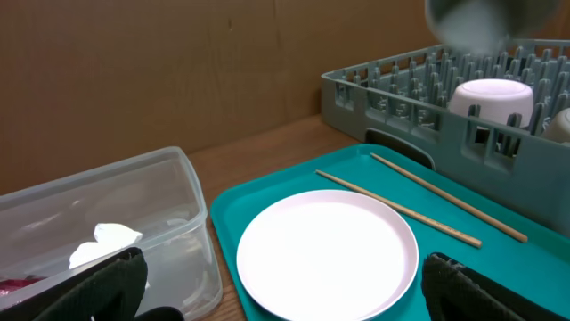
side-to-side offset of the plate @ 327,248 from fingertips
0.046 meters right, more or less.

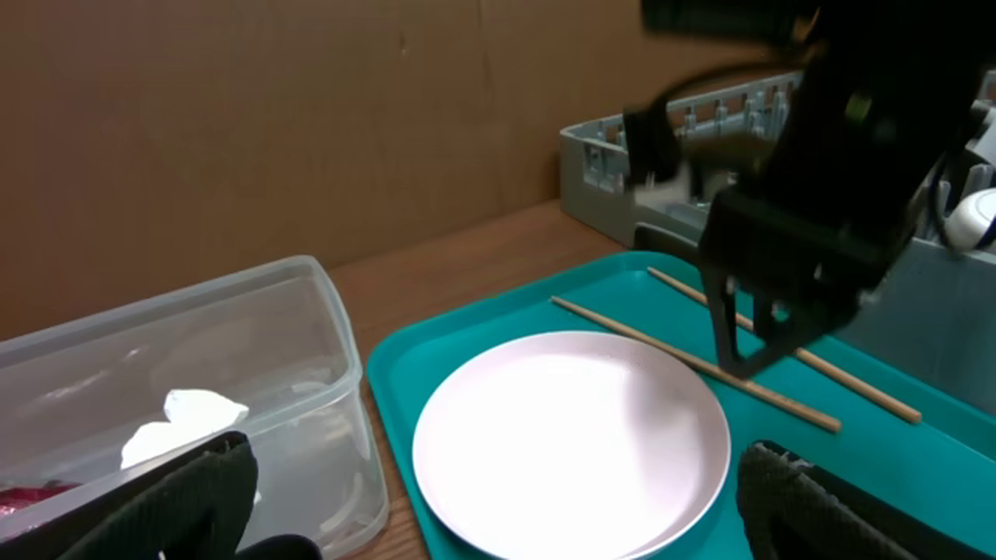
side-to-side offset of the plate @ 571,442 from fingertips
0.045 meters right, more or less.

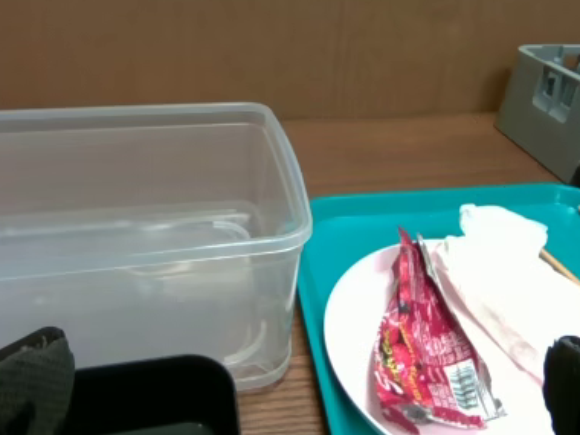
side-to-side offset of the plate @ 521,428 from fingertips
0.112 meters right, more or less.

